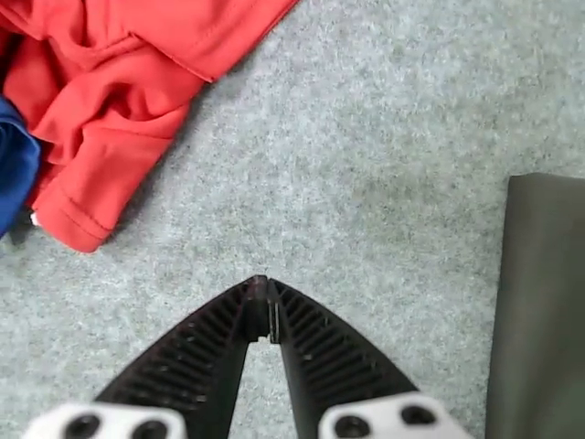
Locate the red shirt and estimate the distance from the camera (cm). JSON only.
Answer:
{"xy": [120, 91], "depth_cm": 16.9}

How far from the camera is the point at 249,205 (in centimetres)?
18.7

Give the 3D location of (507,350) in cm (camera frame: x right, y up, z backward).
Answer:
(9.8, -5.9, -18.2)

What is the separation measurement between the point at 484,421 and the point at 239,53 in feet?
0.631

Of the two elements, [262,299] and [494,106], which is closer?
[262,299]

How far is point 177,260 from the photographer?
0.191m

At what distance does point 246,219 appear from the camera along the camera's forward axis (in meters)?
0.188

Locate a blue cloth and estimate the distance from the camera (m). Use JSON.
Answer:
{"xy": [14, 183], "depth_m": 0.182}

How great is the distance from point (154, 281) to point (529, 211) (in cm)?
16.8

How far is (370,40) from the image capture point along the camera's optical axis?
18.0 cm

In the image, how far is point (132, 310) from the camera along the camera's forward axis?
0.194m

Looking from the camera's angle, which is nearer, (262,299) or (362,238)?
(262,299)

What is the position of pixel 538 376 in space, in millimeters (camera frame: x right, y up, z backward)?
(112, -70, -182)

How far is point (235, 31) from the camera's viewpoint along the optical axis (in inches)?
6.86

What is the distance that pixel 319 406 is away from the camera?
80 mm

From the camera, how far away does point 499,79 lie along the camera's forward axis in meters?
0.177

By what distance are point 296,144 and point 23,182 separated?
0.122 meters

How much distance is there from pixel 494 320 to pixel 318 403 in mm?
133

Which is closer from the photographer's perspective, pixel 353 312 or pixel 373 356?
pixel 373 356
